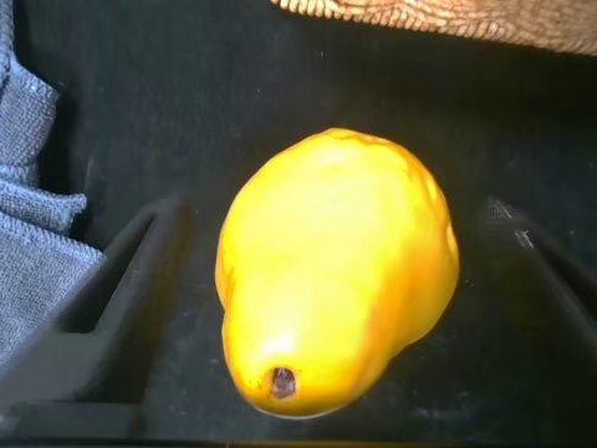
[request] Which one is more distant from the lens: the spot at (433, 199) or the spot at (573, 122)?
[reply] The spot at (573, 122)
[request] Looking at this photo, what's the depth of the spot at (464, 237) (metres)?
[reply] 0.146 meters
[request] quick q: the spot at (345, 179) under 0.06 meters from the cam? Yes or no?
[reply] No
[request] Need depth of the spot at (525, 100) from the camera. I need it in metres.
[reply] 0.134 meters
